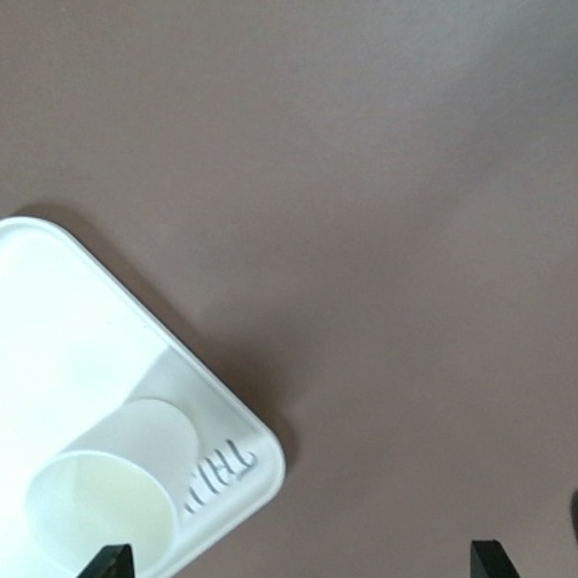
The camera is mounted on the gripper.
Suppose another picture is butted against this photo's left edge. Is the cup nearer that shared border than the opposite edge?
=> yes
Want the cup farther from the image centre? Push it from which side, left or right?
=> right
